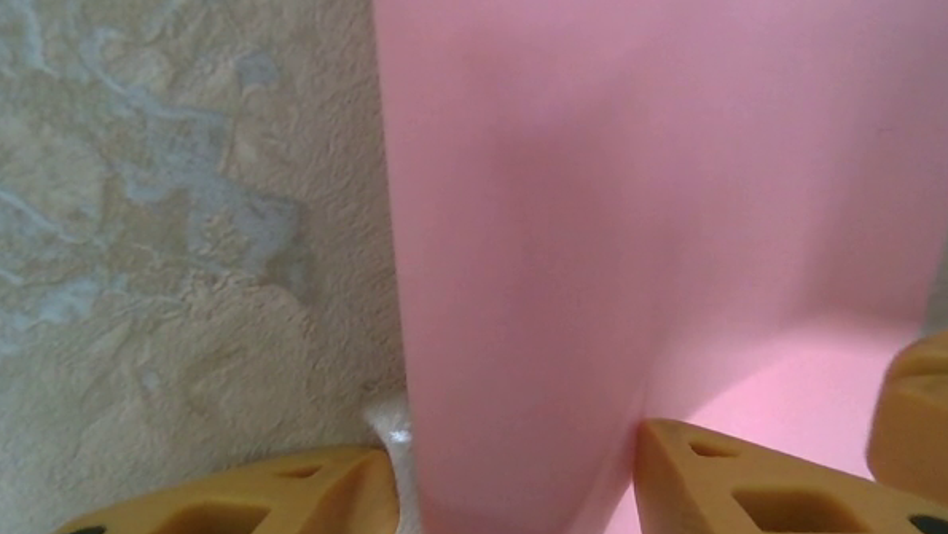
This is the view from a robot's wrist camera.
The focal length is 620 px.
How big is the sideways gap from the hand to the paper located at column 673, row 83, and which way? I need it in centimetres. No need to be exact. For the paper located at column 673, row 83: 2 cm right.
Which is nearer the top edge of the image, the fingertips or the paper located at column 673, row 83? The paper located at column 673, row 83 is nearer the top of the image than the fingertips.
